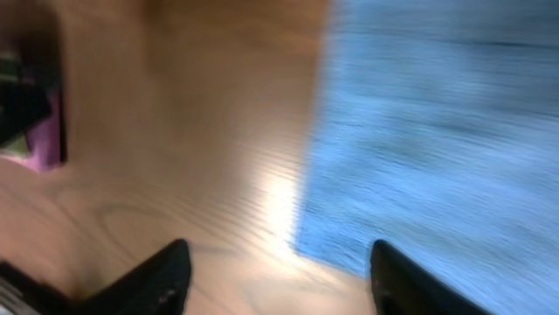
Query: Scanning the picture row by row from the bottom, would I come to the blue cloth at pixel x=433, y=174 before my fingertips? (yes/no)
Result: No
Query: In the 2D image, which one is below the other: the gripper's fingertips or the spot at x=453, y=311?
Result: The spot at x=453, y=311
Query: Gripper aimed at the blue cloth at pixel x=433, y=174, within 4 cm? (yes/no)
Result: No
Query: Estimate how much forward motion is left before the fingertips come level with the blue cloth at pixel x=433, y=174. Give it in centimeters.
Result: Around 9.6 cm
